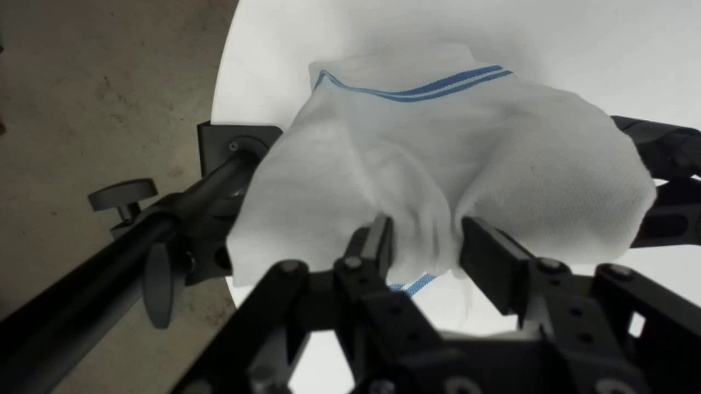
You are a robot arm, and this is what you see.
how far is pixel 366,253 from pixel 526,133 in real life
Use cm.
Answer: about 9.3 cm
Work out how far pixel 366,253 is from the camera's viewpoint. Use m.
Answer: about 0.134 m
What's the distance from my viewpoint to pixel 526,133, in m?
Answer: about 0.173 m
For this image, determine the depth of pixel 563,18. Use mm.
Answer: about 366 mm
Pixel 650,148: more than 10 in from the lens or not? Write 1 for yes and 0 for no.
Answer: 0
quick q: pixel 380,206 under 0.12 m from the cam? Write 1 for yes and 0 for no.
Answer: 0
